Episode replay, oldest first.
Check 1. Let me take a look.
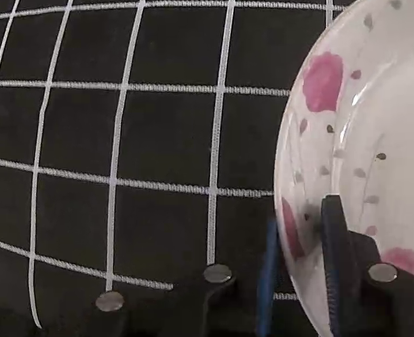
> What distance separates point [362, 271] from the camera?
0.077 metres from the camera.
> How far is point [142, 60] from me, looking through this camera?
Depth: 0.175 metres.
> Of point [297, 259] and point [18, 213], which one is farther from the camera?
Point [18, 213] sits farther back.
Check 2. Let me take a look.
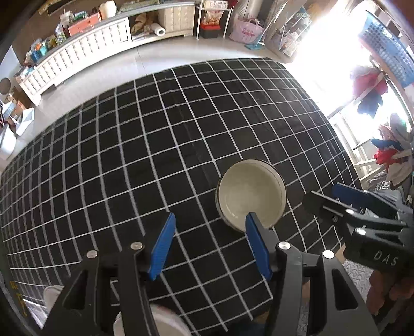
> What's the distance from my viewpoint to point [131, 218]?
It's 0.230 metres away.
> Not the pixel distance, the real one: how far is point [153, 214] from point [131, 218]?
It's about 0.038 metres.
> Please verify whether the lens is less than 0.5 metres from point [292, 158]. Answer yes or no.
Yes.
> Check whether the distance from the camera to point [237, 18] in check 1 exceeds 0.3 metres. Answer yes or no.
No.
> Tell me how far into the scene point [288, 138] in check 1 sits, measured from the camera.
Depth: 0.109 metres.
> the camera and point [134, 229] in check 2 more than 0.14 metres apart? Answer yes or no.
Yes.
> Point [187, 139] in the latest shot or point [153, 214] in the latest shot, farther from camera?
That's point [187, 139] in the latest shot.
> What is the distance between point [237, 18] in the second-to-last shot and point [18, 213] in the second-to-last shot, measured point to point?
Approximately 0.163 metres.
